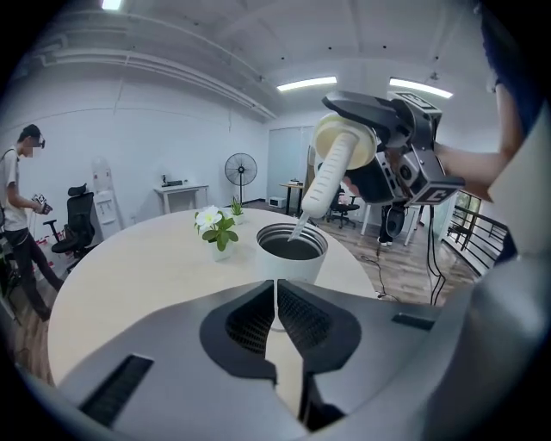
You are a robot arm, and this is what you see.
[INFO] depth of the point at (186, 136) (cm): 200
[INFO] depth to the point at (332, 225) (cm): 278
[INFO] distance the point at (332, 225) to the point at (362, 289) (cm): 276
[INFO] the point at (340, 228)/the point at (380, 277) farther from lens: point at (340, 228)
[INFO] estimated depth of the point at (219, 158) (cm): 279
[INFO] the point at (362, 289) depth (cm): 25
